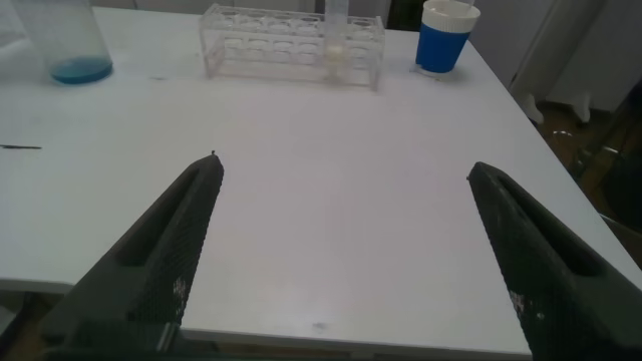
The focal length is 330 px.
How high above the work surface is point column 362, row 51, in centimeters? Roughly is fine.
4 cm

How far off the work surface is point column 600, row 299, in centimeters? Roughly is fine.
16 cm

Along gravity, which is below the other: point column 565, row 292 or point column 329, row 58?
Point column 329, row 58

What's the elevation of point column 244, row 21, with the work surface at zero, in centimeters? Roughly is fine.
6 cm

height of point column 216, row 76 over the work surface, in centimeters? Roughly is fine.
0 cm

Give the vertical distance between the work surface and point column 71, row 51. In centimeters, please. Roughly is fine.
4 cm

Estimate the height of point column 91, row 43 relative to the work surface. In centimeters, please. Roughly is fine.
5 cm

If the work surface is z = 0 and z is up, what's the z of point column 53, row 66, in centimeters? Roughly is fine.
3 cm

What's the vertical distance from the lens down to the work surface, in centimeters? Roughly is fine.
22 cm

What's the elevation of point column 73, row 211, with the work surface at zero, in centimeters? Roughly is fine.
0 cm

